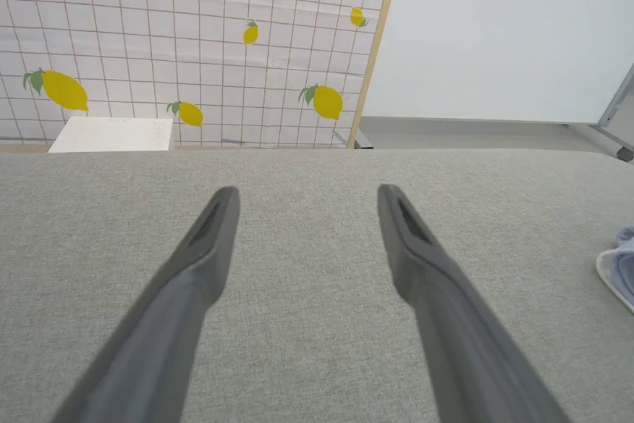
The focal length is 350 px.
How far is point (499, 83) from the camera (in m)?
1.191
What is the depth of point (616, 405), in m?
0.191
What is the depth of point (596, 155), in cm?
52.9
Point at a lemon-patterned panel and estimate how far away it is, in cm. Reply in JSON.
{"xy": [108, 24], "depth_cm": 67.6}
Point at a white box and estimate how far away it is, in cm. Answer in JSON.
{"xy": [113, 135], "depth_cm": 73.9}
